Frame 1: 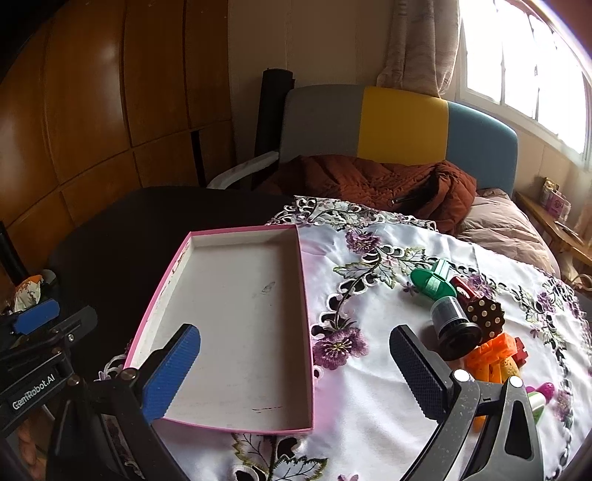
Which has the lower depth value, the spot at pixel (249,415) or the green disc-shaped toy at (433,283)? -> spot at pixel (249,415)
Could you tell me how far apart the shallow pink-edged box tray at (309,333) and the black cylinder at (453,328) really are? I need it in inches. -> 6.1
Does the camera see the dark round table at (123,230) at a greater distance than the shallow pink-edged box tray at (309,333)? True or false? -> True.
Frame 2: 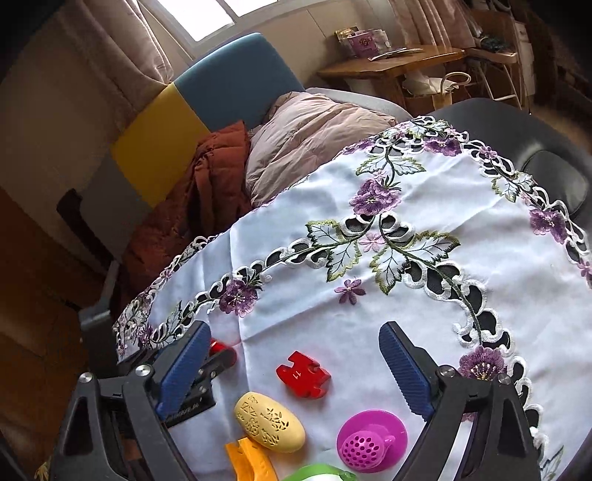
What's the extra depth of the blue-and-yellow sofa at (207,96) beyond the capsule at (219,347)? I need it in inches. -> 15.1
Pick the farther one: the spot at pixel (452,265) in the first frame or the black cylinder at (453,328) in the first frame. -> spot at pixel (452,265) in the first frame
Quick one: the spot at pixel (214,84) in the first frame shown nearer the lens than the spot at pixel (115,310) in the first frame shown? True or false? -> False.
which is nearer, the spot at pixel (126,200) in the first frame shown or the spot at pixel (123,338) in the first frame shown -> spot at pixel (123,338) in the first frame shown
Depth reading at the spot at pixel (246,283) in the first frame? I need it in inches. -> 11.8
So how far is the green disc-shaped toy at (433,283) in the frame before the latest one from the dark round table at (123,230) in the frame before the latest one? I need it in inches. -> 26.3
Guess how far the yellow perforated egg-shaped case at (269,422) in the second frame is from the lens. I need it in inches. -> 5.9
